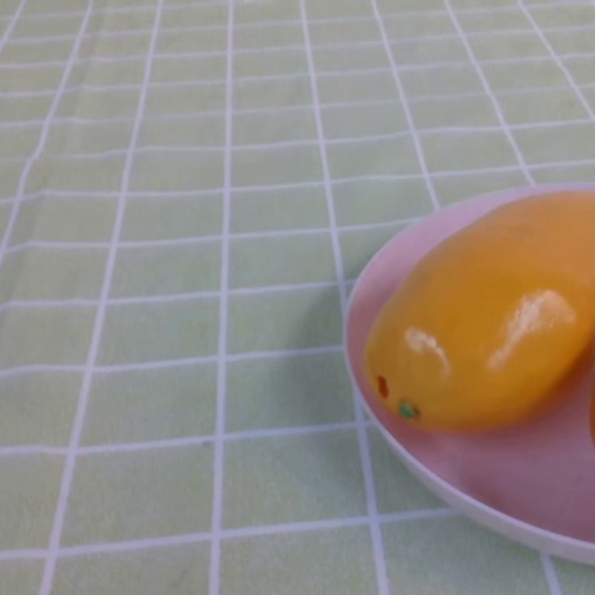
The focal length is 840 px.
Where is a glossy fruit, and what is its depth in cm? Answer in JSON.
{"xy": [495, 321], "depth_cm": 24.7}
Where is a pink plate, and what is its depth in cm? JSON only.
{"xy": [532, 482], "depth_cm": 26.5}
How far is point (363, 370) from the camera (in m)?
0.272
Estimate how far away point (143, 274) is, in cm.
35.3
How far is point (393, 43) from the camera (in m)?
0.518
